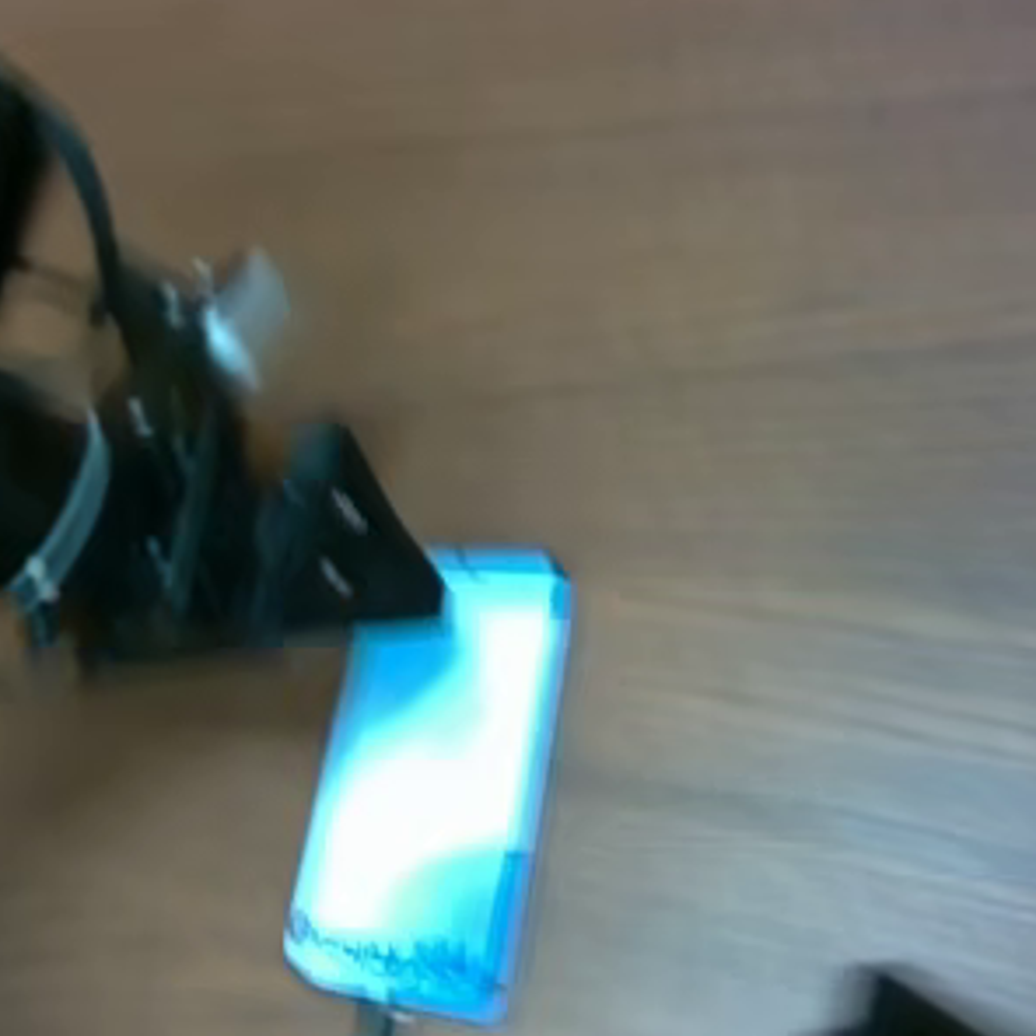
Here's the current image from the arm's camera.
teleop here, will the phone fit between the pads at 0.03 m open?
Answer: No.
The phone, length end to end? Reply in plain English.
Answer: From one end to the other, the phone is roughly 0.164 m.
